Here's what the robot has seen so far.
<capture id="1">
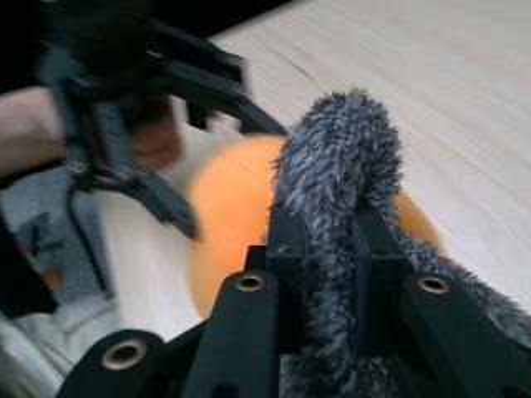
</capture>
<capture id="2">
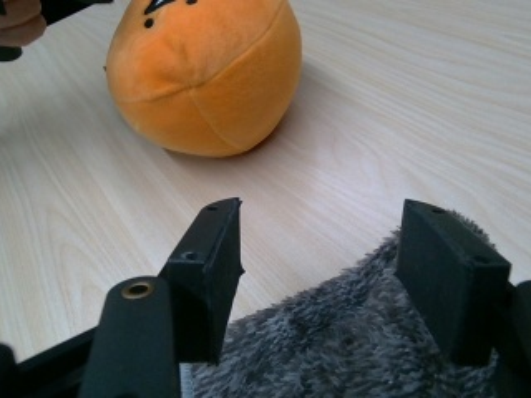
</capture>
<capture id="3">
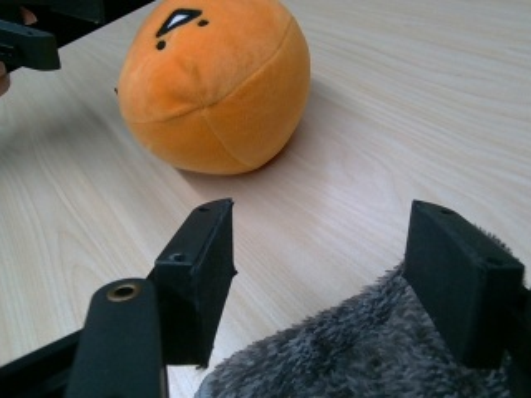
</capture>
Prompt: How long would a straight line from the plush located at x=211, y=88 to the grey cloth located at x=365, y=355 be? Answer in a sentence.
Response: I get 14.6 cm.

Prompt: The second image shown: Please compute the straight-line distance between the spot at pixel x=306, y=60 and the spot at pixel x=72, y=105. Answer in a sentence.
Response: The distance is about 22.7 cm.

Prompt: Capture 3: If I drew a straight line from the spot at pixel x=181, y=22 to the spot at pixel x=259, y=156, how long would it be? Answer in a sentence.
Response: They're about 8.6 cm apart.

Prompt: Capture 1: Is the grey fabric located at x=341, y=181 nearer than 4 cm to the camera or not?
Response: No.

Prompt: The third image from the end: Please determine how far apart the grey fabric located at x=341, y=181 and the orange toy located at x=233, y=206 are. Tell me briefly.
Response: Roughly 7.6 cm in a straight line.

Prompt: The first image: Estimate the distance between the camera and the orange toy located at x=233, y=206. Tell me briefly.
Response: 15.6 cm or so.

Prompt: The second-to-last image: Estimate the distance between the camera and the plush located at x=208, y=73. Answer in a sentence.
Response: The plush located at x=208, y=73 sits about 19.1 cm away.

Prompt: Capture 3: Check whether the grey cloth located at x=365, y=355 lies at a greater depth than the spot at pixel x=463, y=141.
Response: No.

